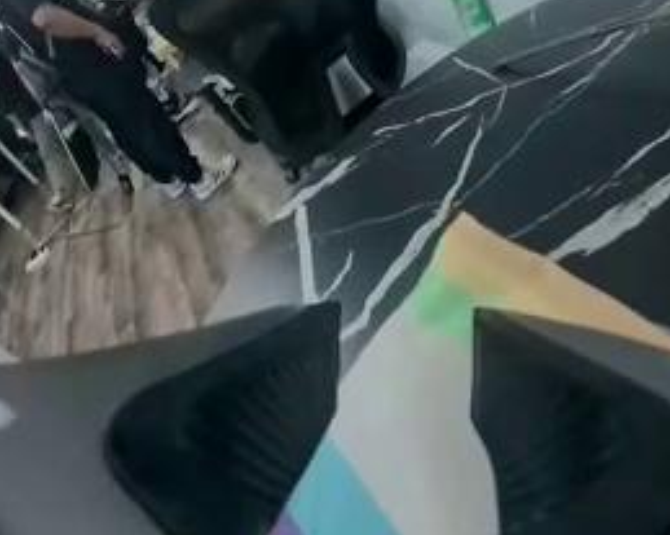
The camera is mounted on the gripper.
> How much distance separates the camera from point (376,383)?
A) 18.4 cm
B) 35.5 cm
A
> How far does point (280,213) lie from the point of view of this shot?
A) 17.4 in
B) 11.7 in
B
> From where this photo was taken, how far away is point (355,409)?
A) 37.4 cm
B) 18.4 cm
B
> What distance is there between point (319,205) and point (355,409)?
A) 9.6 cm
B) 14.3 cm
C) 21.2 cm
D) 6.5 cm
B
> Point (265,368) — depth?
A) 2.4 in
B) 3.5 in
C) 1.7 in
B
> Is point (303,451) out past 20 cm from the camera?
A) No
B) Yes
A
